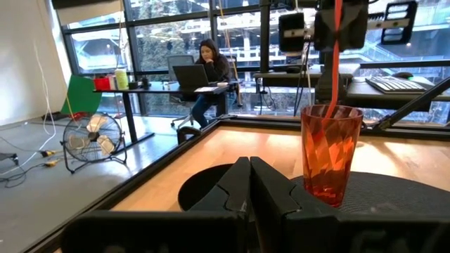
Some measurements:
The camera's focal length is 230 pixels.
Q: how far is the cup at (329, 152) off the gripper centerline, left or right?
A: right 5.5 inches
Q: Compute the depth of the cup at (329, 152) in camera coordinates.
A: 13.1 inches
